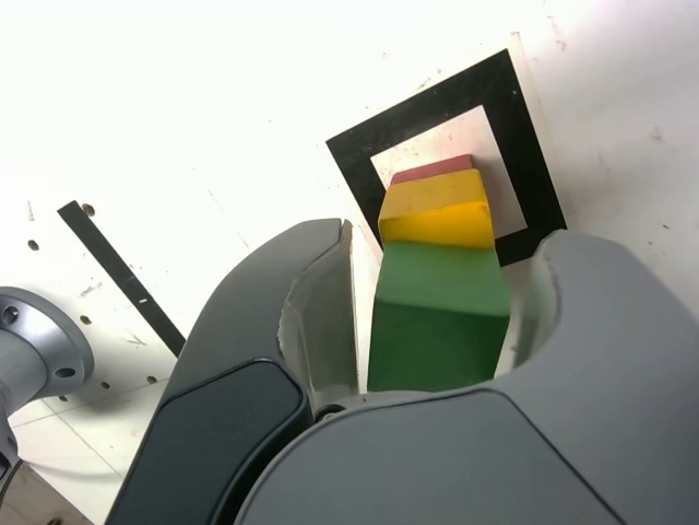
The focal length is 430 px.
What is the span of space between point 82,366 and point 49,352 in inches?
1.04

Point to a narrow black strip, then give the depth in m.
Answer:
(120, 280), 0.304 m

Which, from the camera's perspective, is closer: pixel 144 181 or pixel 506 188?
pixel 506 188

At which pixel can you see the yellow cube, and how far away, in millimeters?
(437, 209), 153 millimeters

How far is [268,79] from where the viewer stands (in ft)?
0.715

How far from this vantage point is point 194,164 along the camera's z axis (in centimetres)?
24.9

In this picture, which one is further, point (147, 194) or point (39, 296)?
point (39, 296)

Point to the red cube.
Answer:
(437, 168)

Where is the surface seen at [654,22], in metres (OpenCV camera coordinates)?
(0.129, -0.101, 0.177)

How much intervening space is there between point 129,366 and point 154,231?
0.138 m

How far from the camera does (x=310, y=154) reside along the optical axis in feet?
0.763

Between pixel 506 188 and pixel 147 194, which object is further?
pixel 147 194

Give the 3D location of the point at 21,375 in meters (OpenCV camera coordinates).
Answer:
(-0.241, 0.084, 0.314)

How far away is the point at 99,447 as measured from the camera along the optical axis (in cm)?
41.6

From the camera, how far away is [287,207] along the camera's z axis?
25.1 centimetres

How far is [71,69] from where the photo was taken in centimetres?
23.6

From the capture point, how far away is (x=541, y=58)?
0.627 feet

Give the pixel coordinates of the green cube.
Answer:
(437, 317)

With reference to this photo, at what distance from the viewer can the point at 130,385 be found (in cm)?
35.9

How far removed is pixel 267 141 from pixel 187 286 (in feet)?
0.400

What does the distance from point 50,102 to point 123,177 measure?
0.186 ft
